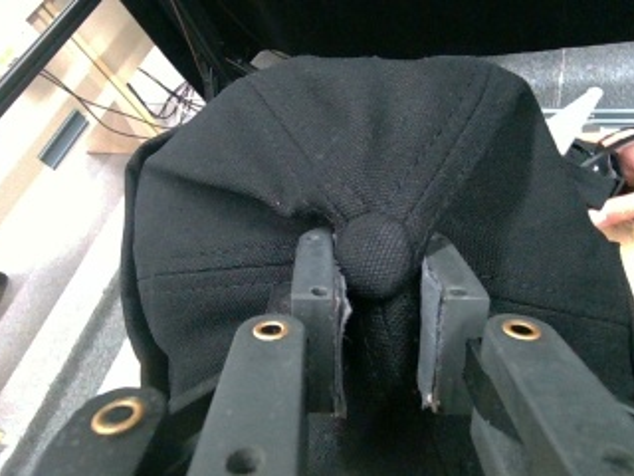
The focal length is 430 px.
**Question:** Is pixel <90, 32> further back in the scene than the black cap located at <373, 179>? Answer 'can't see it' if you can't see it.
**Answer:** yep

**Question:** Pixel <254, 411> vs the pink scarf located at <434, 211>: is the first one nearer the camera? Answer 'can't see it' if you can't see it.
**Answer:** can't see it

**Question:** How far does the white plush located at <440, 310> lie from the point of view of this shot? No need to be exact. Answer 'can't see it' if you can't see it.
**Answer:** can't see it

